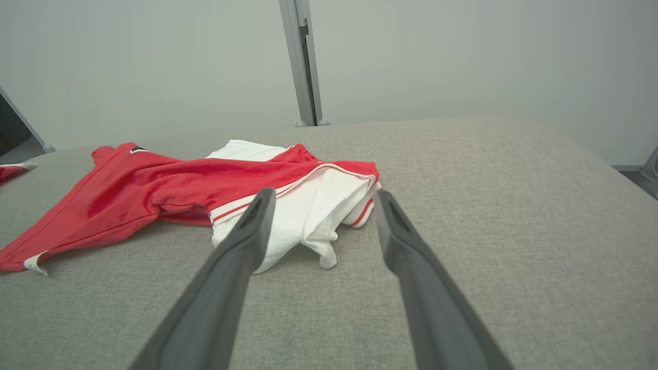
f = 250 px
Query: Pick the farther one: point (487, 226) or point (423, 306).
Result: point (487, 226)
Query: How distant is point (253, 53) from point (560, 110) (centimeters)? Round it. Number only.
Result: 82
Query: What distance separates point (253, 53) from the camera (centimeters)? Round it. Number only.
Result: 64
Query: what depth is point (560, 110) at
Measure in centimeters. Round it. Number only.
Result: 64
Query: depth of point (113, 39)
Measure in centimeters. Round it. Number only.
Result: 64
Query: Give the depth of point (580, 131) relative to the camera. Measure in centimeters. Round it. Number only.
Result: 66
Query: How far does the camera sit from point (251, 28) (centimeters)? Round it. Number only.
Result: 60
